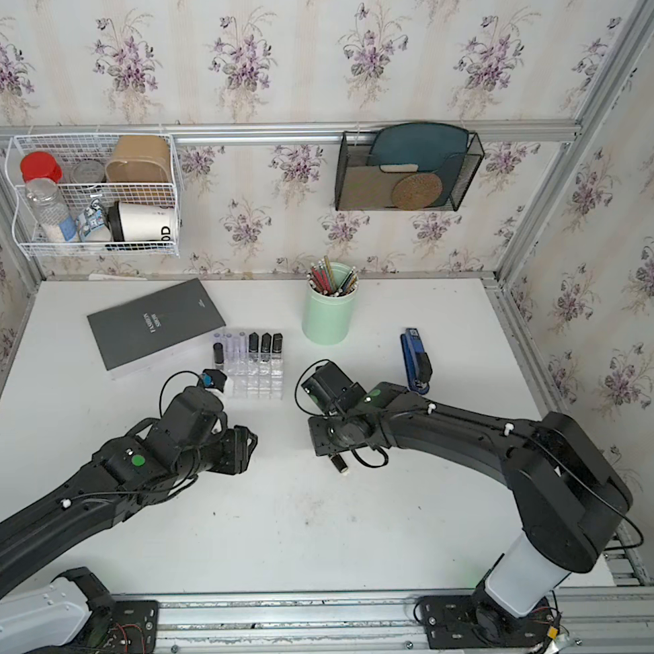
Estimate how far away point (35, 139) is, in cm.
93.7
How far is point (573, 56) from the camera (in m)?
0.886
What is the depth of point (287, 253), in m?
1.226
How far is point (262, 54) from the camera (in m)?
0.887
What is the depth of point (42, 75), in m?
0.899
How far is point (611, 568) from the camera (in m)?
0.810
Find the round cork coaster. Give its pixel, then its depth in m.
(411, 192), 0.994 m
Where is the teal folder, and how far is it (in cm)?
(427, 147), 94.4 cm
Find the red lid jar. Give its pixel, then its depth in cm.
(33, 164), 93.0 cm
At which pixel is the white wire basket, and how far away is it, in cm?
(107, 191), 94.5 cm
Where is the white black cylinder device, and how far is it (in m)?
(128, 221), 0.936 m
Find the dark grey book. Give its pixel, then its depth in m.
(128, 331), 1.079 m
